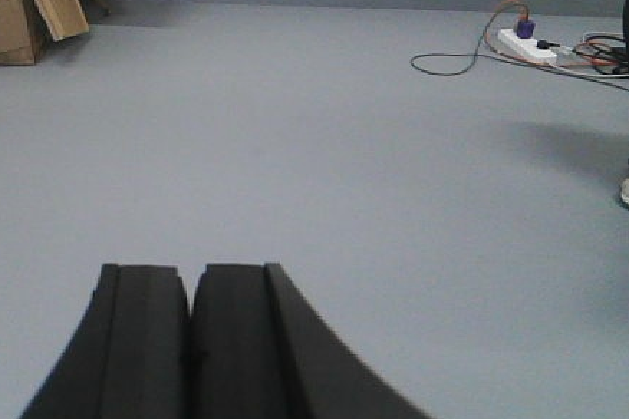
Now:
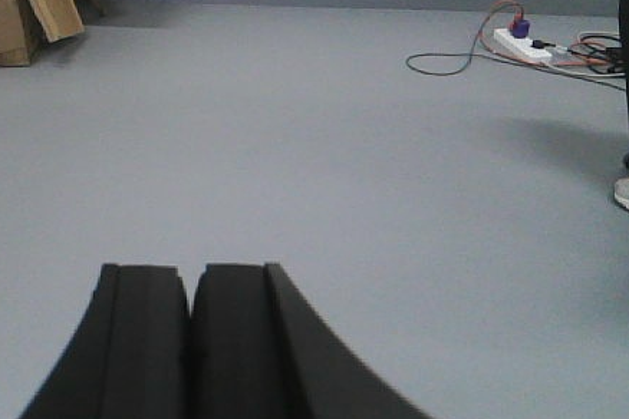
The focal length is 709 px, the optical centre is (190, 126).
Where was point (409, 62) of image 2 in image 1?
[414, 62]
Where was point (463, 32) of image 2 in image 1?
[467, 32]
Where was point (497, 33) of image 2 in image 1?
[502, 34]
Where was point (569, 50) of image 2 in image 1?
[574, 51]
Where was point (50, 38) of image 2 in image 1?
[55, 37]
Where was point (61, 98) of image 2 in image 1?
[65, 97]
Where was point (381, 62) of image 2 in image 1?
[385, 62]
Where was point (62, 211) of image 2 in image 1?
[66, 209]
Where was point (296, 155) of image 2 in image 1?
[300, 155]
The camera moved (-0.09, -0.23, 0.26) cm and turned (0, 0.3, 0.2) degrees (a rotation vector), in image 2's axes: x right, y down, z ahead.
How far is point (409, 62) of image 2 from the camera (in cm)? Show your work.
In image 1: (414, 62)
Lens distortion: small
Without the rotation = (414, 62) rotated by (0, -0.3, -0.2) degrees = (410, 61)
Shift in x = 410 − 409 = 1 px, too small to triangulate
Depth by eye ≈ 224.7 cm
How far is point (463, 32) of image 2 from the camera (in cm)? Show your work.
In image 1: (467, 32)
Lens distortion: small
Without the rotation = (467, 32) rotated by (0, -0.3, -0.2) degrees = (462, 31)
Shift in x = 462 − 463 = -1 px, too small to triangulate
Depth by eye ≈ 244.3 cm
